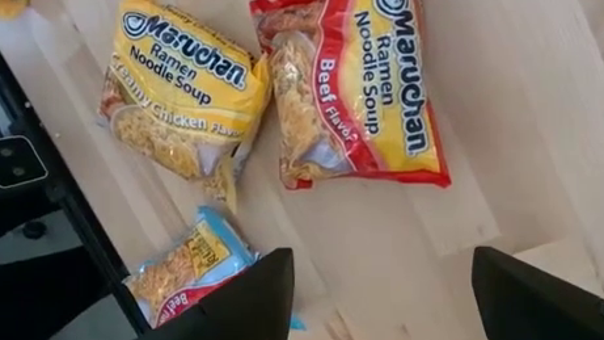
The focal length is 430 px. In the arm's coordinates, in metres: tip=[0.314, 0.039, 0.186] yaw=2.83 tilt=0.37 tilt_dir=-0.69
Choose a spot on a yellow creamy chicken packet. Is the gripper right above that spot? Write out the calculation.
Yellow creamy chicken packet: at (185, 85)
Spot straight below the gripper: (459, 163)
Gap right in the image ≈ -0.175 m
Gap up in the image ≈ 0.050 m
Image right, in the arm's axes = (cos(yaw), sin(yaw)) = (cos(2.83), sin(2.83)) = (-0.952, 0.307)
Image up, in the arm's axes = (-sin(yaw), cos(yaw)) = (-0.307, -0.952)
Move = gap right · image right + gap up · image up = -0.175 · (-0.952, 0.307) + 0.050 · (-0.307, -0.952) = (0.151, -0.101) m
Target = tip + move = (0.314, 0.039) + (0.151, -0.101) = (0.465, -0.062) m
Distance to move = √(0.151² + (-0.101)²) = 0.182 m
Lined up (within 0.02 m)? 0.182 ≥ 0.02, so no
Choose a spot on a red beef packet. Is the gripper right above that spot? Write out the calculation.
Red beef packet: at (362, 79)
Spot straight below the gripper: (459, 163)
Gap right in the image ≈ -0.052 m
Gap up in the image ≈ 0.053 m
Image right, in the arm's axes = (cos(yaw), sin(yaw)) = (cos(2.83), sin(2.83)) = (-0.952, 0.307)
Image up, in the arm's axes = (-sin(yaw), cos(yaw)) = (-0.307, -0.952)
Move = gap right · image right + gap up · image up = -0.052 · (-0.952, 0.307) + 0.053 · (-0.307, -0.952) = (0.033, -0.066) m
Target = tip + move = (0.314, 0.039) + (0.033, -0.066) = (0.347, -0.027) m
Distance to move = √(0.033² + (-0.066)²) = 0.074 m
Lined up (within 0.02 m)? 0.074 ≥ 0.02, so no
